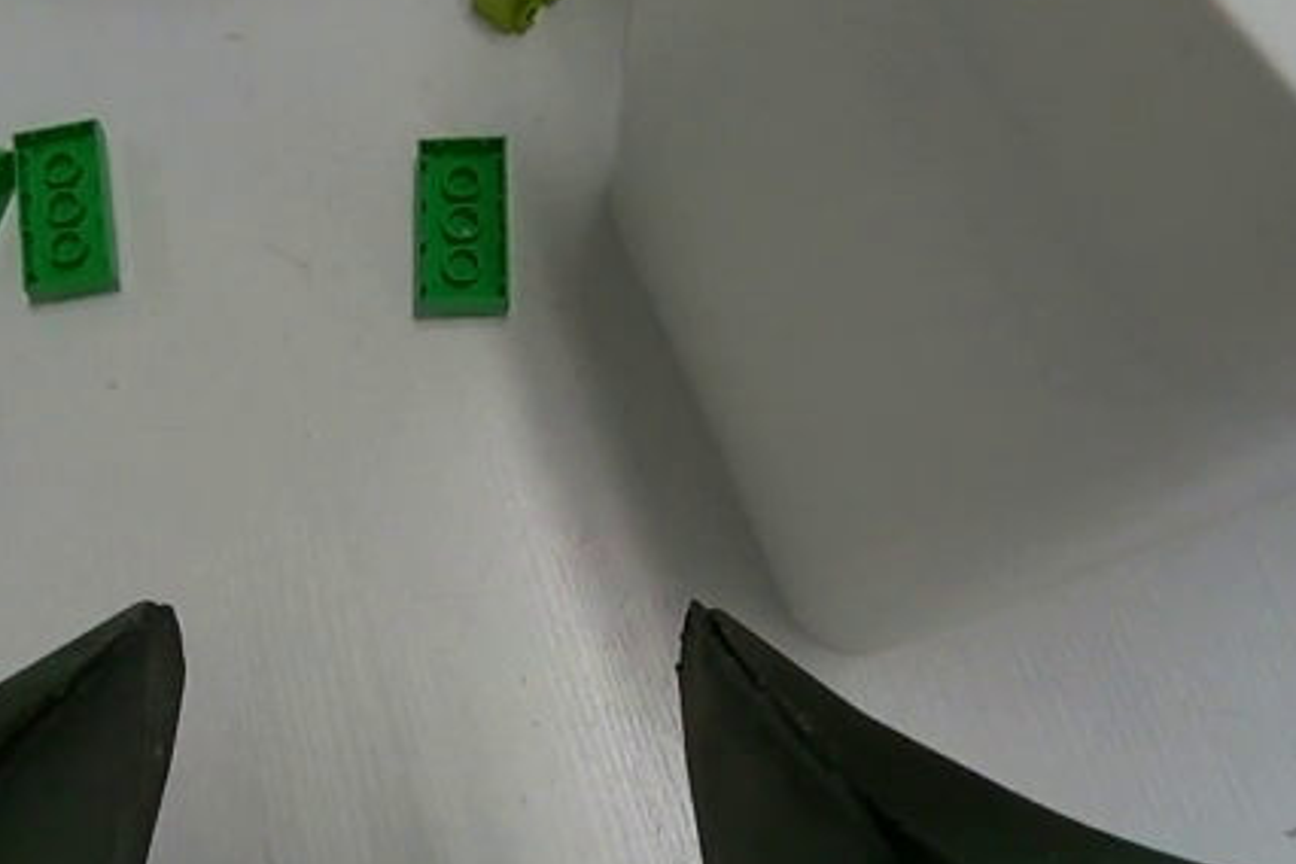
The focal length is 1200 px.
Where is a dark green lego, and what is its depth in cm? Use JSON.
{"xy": [62, 159], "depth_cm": 43.1}
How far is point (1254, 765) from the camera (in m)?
0.36
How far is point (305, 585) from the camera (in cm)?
39.3
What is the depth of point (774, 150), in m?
0.27
